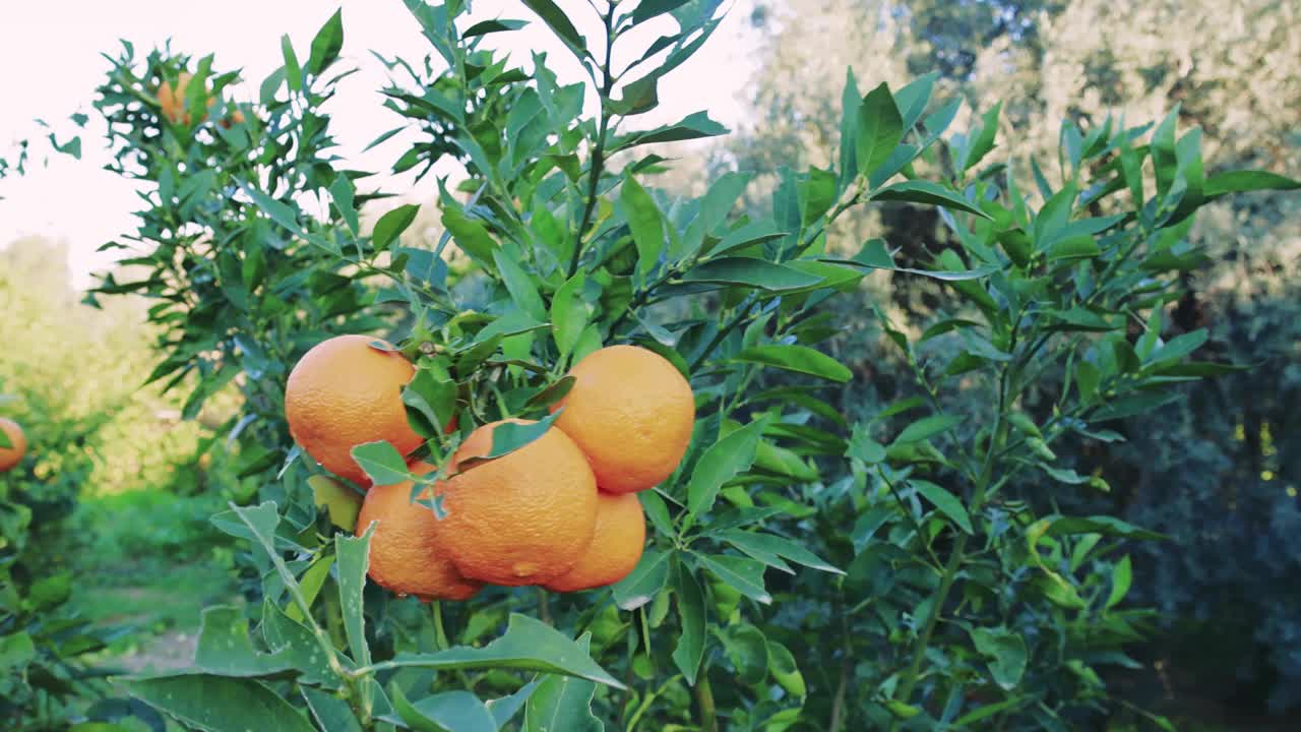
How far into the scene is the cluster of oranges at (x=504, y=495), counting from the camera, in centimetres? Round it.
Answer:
The camera is 49 centimetres from the cluster of oranges at (x=504, y=495).
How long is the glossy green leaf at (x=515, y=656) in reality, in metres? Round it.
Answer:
I'd guess 0.08 metres.
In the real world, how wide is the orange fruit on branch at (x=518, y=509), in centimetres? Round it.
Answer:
I'd say 7 centimetres.
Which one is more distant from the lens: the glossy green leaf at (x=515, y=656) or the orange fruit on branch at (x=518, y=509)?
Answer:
The orange fruit on branch, by depth.
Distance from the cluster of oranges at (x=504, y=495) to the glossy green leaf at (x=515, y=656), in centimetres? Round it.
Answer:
Around 13 centimetres.
